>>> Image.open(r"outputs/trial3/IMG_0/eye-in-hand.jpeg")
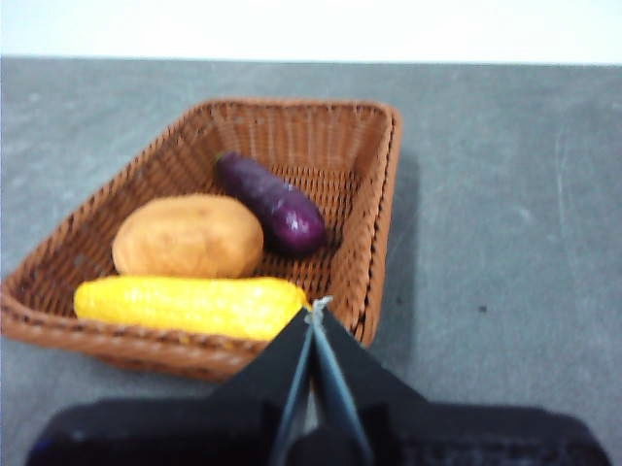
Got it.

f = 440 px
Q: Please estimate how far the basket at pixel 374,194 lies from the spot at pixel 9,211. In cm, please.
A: 33.4 cm
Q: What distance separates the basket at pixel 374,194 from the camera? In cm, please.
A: 27.7 cm
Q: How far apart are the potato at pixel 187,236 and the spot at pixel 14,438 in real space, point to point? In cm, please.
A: 13.4 cm
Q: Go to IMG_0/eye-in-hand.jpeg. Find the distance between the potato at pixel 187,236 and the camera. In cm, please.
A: 24.8 cm
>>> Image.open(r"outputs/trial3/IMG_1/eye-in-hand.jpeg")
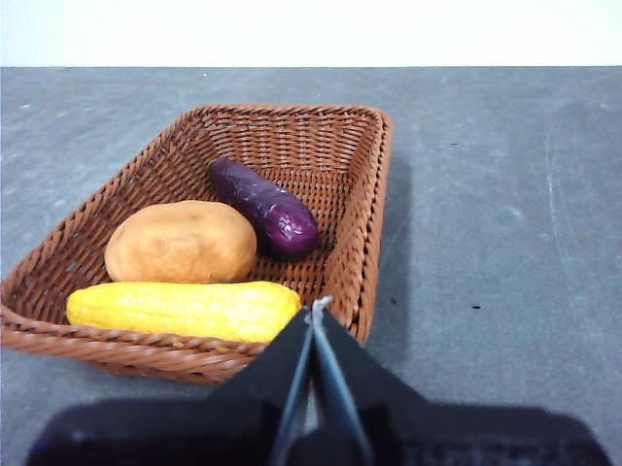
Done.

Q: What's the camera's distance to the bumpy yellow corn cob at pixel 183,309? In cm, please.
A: 22.3 cm
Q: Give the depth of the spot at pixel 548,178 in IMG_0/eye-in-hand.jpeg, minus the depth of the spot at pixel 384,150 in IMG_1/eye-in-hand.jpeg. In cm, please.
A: 7.9 cm
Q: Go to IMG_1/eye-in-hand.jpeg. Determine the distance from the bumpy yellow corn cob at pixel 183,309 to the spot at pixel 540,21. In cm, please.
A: 66.3 cm
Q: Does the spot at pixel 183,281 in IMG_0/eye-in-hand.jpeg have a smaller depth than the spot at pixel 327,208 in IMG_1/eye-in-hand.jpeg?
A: yes
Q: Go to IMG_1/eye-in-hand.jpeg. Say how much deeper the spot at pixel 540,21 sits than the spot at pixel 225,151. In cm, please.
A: 20.8 cm
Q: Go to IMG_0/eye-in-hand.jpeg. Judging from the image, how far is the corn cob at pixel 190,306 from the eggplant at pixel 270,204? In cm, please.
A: 9.9 cm
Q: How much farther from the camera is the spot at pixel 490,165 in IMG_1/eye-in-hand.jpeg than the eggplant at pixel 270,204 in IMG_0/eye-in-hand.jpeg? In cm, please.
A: 13.5 cm
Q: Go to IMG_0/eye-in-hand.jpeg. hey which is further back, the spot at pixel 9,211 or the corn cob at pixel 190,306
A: the spot at pixel 9,211
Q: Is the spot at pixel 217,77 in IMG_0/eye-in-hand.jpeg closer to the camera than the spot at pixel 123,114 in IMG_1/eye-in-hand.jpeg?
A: no
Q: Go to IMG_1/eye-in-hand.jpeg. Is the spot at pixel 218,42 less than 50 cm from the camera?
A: no
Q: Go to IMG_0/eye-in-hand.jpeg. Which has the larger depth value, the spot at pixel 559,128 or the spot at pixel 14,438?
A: the spot at pixel 559,128
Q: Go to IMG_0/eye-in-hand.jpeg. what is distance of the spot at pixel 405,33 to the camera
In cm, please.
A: 67.7 cm
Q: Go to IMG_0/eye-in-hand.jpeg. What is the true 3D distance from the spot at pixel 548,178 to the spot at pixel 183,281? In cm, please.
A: 34.0 cm
